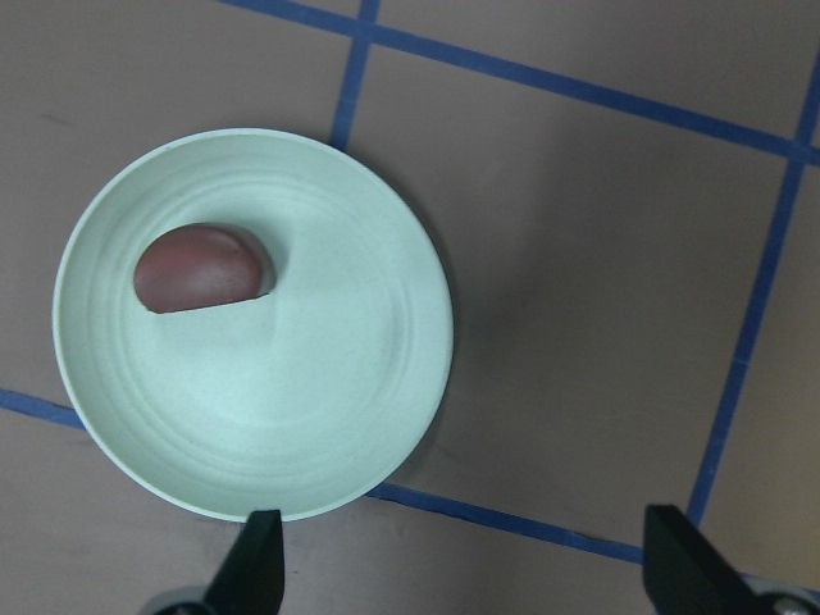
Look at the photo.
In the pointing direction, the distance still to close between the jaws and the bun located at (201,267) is 4.9 in.
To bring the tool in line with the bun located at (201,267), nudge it left.
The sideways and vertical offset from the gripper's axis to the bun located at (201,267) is 4.4 in left and 2.5 in up.
